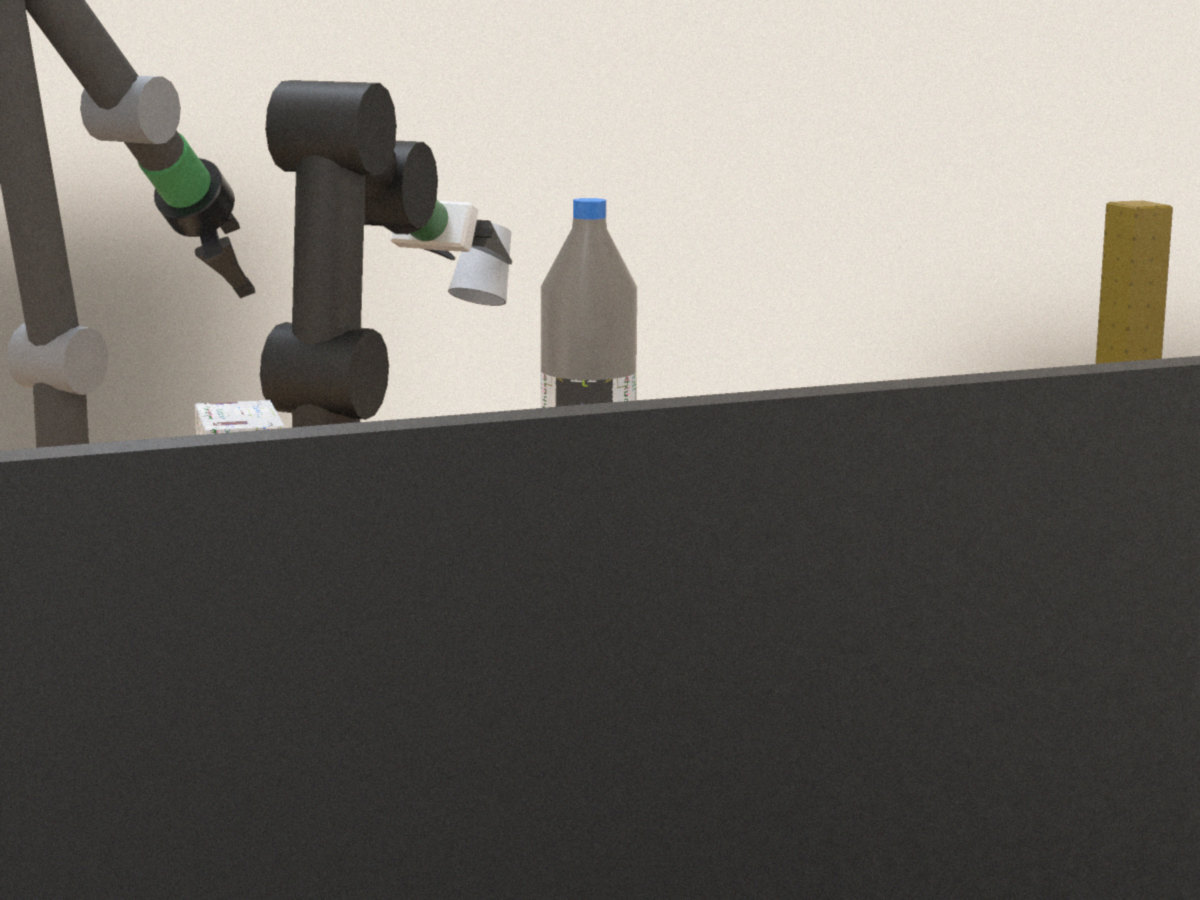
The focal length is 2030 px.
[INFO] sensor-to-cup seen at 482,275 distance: 2.4 m
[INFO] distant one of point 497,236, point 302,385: point 497,236
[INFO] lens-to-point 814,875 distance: 1.0 m
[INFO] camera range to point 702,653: 1.0 m
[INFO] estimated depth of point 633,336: 1.8 m
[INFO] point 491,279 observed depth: 2.4 m
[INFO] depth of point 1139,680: 1.1 m
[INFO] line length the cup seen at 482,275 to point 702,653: 1.5 m
